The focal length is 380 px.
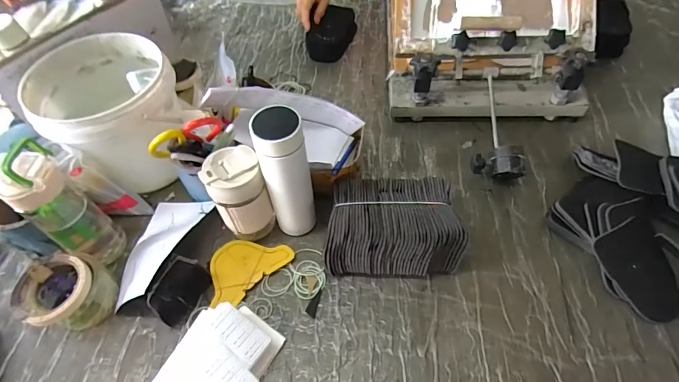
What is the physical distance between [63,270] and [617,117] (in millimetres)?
1006

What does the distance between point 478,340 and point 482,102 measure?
1.393 ft

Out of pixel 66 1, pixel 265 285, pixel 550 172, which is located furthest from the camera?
pixel 66 1

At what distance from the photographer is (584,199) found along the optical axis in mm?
575

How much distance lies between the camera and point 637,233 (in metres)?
0.555

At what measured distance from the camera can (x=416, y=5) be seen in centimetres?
73.4

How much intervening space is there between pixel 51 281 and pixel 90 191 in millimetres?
137

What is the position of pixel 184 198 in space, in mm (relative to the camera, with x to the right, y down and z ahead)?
(-282, 13, 697)

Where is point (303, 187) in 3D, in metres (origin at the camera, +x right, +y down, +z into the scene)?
(-0.052, -0.005, 0.549)

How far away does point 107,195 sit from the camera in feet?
1.989

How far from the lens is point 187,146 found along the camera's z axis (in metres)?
0.554

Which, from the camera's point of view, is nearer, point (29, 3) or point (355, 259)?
point (355, 259)

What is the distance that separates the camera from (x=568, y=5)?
0.692 meters

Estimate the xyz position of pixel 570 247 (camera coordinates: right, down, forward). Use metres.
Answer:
(0.359, 0.088, 0.596)

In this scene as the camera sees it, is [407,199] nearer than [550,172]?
Yes

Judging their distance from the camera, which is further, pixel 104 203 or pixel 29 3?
pixel 29 3

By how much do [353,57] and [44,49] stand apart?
0.575 m

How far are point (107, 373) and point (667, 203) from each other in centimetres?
84.4

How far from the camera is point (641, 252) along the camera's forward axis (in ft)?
1.803

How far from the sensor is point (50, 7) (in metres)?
1.006

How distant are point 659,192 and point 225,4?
1046 millimetres

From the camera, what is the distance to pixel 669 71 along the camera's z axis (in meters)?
0.780

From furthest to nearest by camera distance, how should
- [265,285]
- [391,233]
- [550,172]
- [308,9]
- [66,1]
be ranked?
[66,1] → [308,9] → [550,172] → [265,285] → [391,233]
